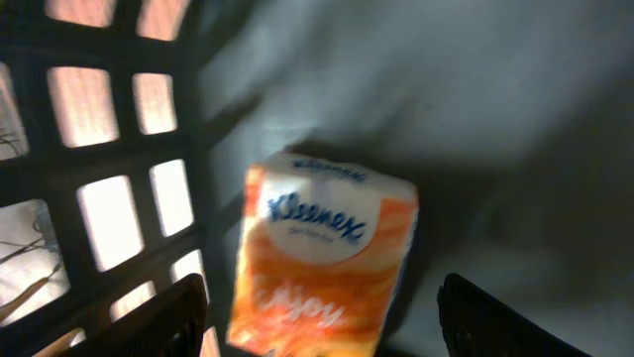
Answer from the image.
lateral and vertical TCP move to the orange Kleenex pack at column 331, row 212: 4mm to the right, 19mm up
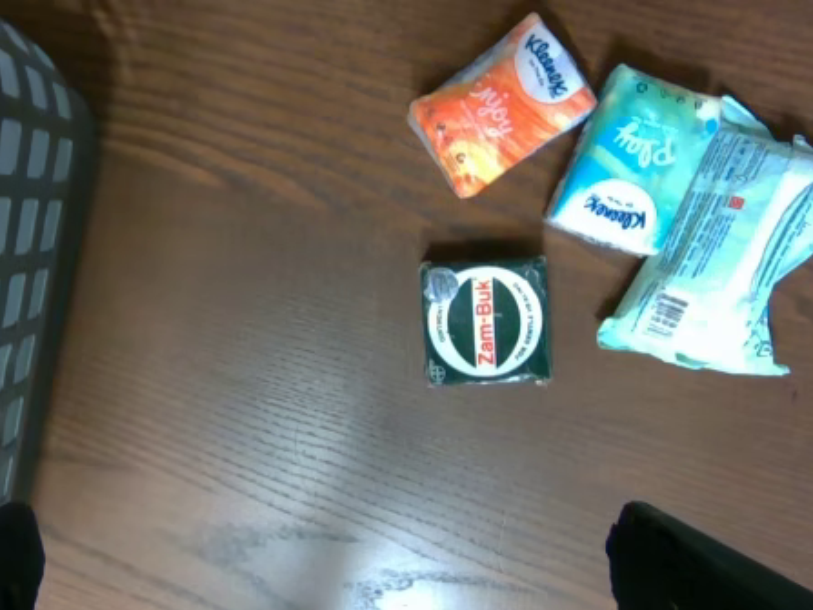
lateral and vertical TCP move to the white-green wipes pack at column 773, row 199: 196mm to the right, 11mm up
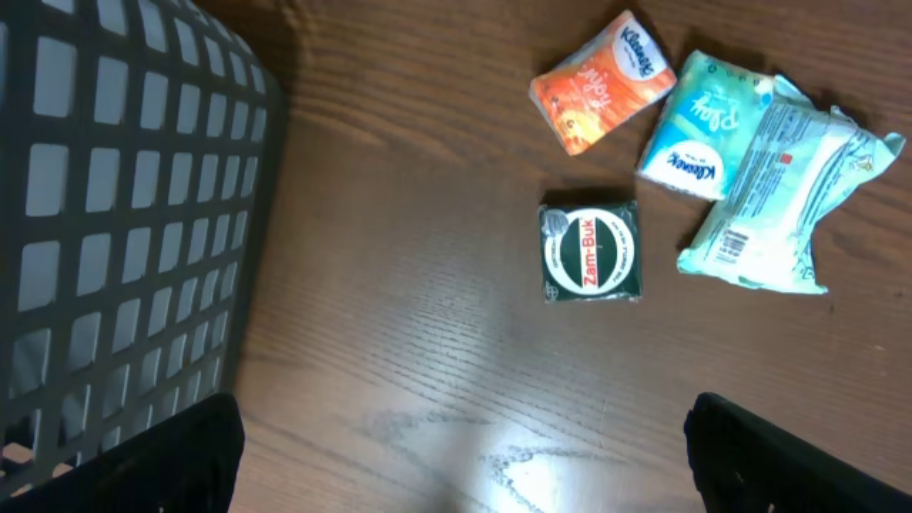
lateral and vertical TCP move to the white-green wipes pack at column 812, row 157: 195mm to the right, 10mm up
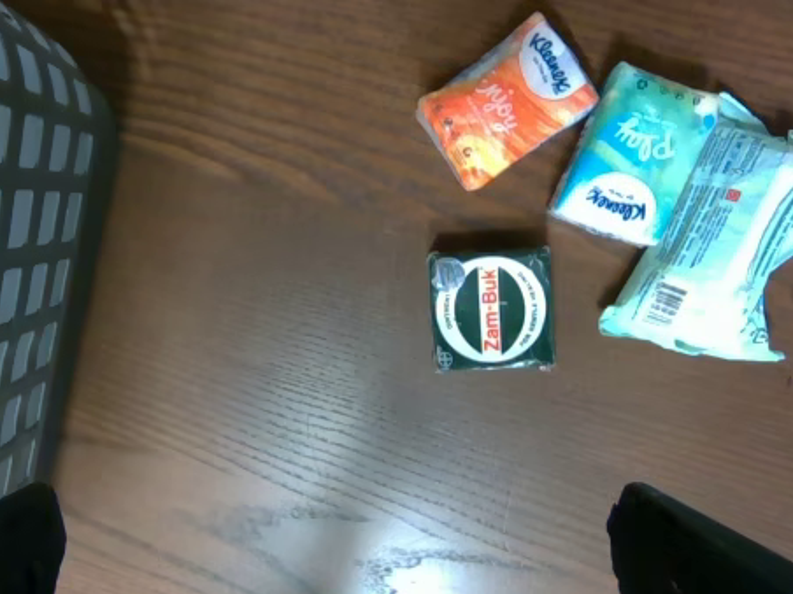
lateral and vertical TCP move to the orange Kleenex pack at column 523, row 95: 91mm to the right, 48mm up
